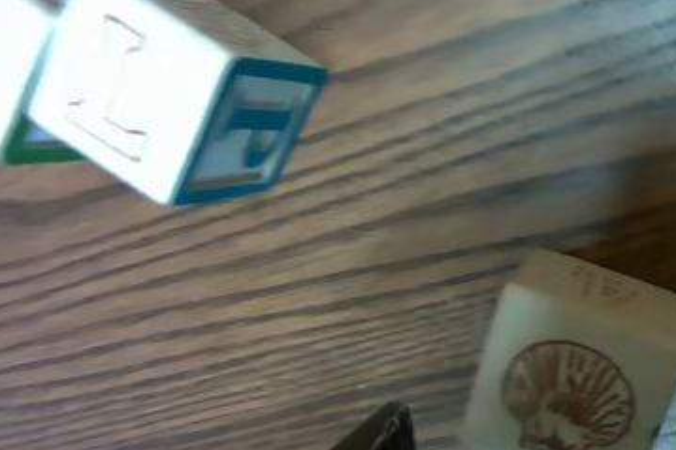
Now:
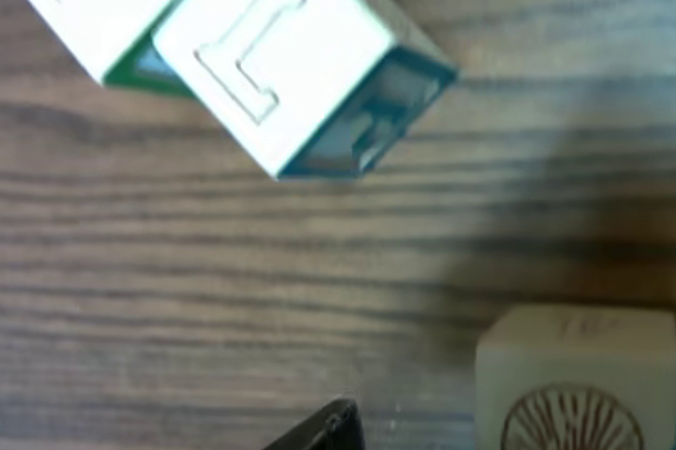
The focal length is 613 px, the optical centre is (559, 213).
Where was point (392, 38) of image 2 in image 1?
[231, 55]
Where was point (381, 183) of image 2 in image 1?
[289, 190]
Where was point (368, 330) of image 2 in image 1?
[318, 324]
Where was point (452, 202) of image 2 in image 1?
[357, 190]
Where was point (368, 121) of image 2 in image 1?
[246, 134]
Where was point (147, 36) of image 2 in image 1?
[22, 112]
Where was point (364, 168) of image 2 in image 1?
[269, 179]
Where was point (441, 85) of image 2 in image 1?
[315, 85]
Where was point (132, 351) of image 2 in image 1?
[125, 397]
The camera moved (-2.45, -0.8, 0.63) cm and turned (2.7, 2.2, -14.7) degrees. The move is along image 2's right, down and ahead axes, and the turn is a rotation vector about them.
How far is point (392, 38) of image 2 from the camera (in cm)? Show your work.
In image 1: (231, 55)
Lens distortion: small
With the camera's turn undone = (231, 55) rotated by (-2.7, -2.2, 14.7) degrees = (253, 1)
Shift in x = 253 − 392 = -139 px
Pixels from centre = 253 − 559 = -306 px
Depth = (focal length × move right − pixels from centre × move ahead) / shift = (613 × (-2.45) − (-306) × 0.63) / (-139) = (-1501.85 − (-192.78)) / (-139) = -1309.07 / (-139) = 9.4 cm
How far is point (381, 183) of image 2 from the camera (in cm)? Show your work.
In image 1: (289, 190)
Lens distortion: small
With the camera's turn undone = (289, 190) rotated by (-2.7, -2.2, 14.7) degrees = (273, 147)
Shift in x = 273 − 381 = -108 px
Pixels from centre = 273 − 559 = -286 px
Depth = (focal length × move right − pixels from centre × move ahead) / shift = (613 × (-2.45) − (-286) × 0.63) / (-108) = (-1501.85 − (-180.18)) / (-108) = -1321.67 / (-108) = 12.2 cm
